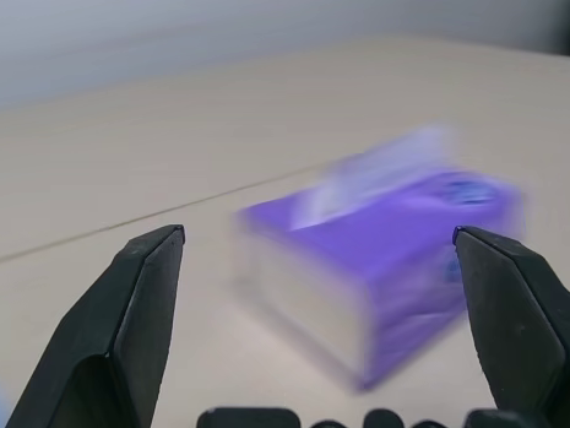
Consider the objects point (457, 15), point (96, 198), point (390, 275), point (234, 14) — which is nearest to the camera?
point (390, 275)

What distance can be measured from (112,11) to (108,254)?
91.3cm

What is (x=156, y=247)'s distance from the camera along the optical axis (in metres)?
0.108

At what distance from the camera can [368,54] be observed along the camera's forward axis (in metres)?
0.976

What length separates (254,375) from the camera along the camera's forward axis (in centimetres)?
24.0

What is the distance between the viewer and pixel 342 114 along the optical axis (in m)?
0.616

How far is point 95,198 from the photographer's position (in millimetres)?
466

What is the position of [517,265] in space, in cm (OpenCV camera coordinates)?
(4.7, 1.0, 9.6)

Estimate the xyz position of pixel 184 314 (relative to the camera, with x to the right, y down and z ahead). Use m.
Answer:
(-0.060, 0.060, 0.290)

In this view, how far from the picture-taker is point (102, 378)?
8.1 cm

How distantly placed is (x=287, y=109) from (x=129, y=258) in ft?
1.933

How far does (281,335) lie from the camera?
26.4 cm

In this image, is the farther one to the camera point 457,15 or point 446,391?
point 457,15

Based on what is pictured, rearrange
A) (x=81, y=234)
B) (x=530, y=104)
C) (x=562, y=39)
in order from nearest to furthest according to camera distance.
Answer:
(x=81, y=234)
(x=530, y=104)
(x=562, y=39)

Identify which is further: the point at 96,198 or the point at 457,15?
the point at 457,15

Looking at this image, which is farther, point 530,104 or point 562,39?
point 562,39

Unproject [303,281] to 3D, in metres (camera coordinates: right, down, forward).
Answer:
(0.009, 0.033, 0.235)

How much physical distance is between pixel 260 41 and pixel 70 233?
0.988 meters

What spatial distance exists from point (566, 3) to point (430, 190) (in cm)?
190.8

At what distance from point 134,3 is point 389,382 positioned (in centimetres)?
111.4

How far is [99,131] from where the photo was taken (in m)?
0.676

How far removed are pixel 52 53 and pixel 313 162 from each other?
0.863 m

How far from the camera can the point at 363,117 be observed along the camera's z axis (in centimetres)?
60.2
